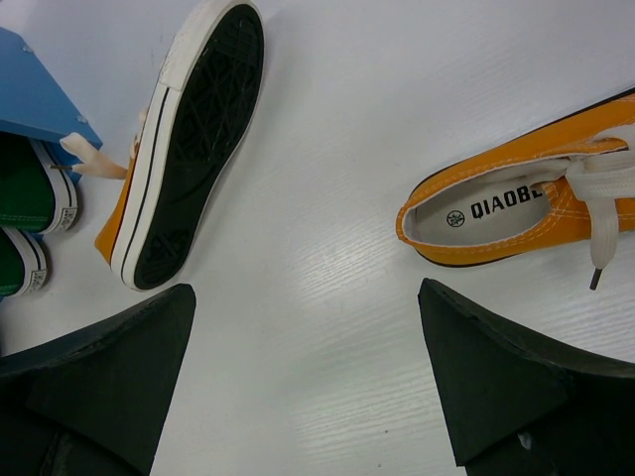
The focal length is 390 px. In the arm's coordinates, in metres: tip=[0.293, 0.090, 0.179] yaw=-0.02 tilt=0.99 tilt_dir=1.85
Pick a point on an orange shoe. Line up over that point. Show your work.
Orange shoe: pixel (557, 185)
Spot straight below the gripper: (397, 277)
Gap right in the image ~ 0.097 m
Gap up in the image ~ 0.050 m
Image right, in the arm's axes = (cos(yaw), sin(yaw)) = (cos(-0.02), sin(-0.02)) = (1.000, -0.020)
Image up, in the arm's axes = (-sin(yaw), cos(yaw)) = (0.020, 1.000)
Move = gap right * image right + gap up * image up = 0.097 * (1.000, -0.020) + 0.050 * (0.020, 1.000) = (0.098, 0.048) m
Target = tip + move = (0.293, 0.090) + (0.098, 0.048) = (0.391, 0.138) m
Distance to move = sqrt(0.098**2 + 0.048**2) = 0.109 m
Lined up before the move (within 0.02 m)? 0.109 >= 0.02, so no
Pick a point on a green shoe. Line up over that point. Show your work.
Green shoe: pixel (38, 197)
Spot straight below the gripper: (397, 277)
Gap right in the image ~ -0.329 m
Gap up in the image ~ 0.075 m
Image right, in the arm's axes = (cos(yaw), sin(yaw)) = (cos(-0.02), sin(-0.02)) = (1.000, -0.020)
Image up, in the arm's axes = (-sin(yaw), cos(yaw)) = (0.020, 1.000)
Move = gap right * image right + gap up * image up = -0.329 * (1.000, -0.020) + 0.075 * (0.020, 1.000) = (-0.328, 0.082) m
Target = tip + move = (0.293, 0.090) + (-0.328, 0.082) = (-0.035, 0.172) m
Distance to move = sqrt((-0.328)**2 + 0.082**2) = 0.338 m
Lined up before the move (within 0.02 m)? 0.338 >= 0.02, so no
